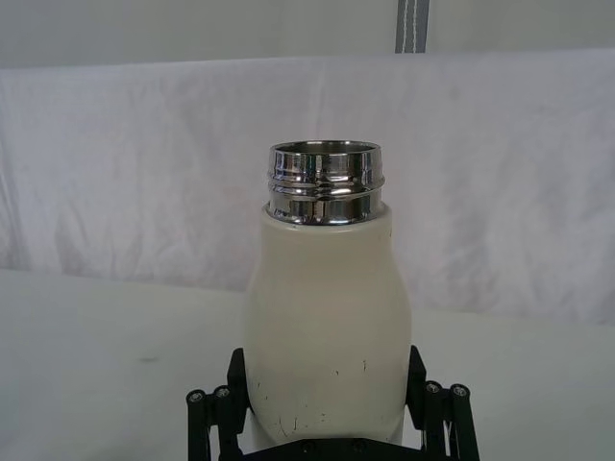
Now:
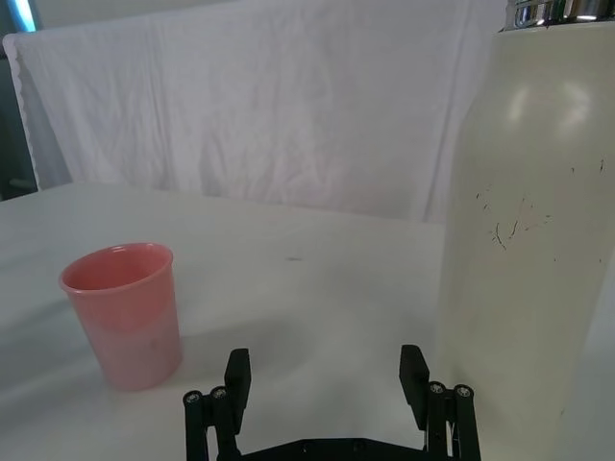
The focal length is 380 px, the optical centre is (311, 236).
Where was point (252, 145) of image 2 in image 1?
[116, 216]
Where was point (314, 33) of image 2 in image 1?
[176, 105]
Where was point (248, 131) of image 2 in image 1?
[110, 201]
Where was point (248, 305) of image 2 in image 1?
[80, 438]
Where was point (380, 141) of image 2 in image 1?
[250, 213]
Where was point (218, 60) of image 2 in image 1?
[71, 126]
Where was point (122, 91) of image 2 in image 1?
out of view
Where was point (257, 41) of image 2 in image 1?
[114, 109]
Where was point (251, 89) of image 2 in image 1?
[111, 158]
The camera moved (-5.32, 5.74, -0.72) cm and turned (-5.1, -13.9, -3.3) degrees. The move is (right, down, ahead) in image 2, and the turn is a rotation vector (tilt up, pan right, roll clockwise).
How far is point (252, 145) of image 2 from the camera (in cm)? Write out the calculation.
In image 1: (116, 216)
Lens distortion: small
Without the rotation = (116, 216) rotated by (5.1, 13.9, 3.3) degrees = (222, 177)
Shift in y = 177 - 145 = 32 px
Pixels from centre = 177 - 236 = -59 px
Depth = (focal length * move down - pixels from centre * move ahead) / shift = (380 * 5.74 - (-59) * (-0.72)) / 32 = (2181.2 - 42.48) / 32 = 2138.72 / 32 = 66.8 cm
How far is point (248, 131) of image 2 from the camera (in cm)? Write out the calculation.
In image 1: (110, 201)
Lens distortion: small
Without the rotation = (110, 201) rotated by (5.1, 13.9, 3.3) degrees = (218, 163)
Shift in y = 163 - 131 = 32 px
Pixels from centre = 163 - 236 = -73 px
Depth = (focal length * move down - pixels from centre * move ahead) / shift = (380 * 5.74 - (-73) * (-0.72)) / 32 = (2181.2 - 52.56) / 32 = 2128.64 / 32 = 66.5 cm
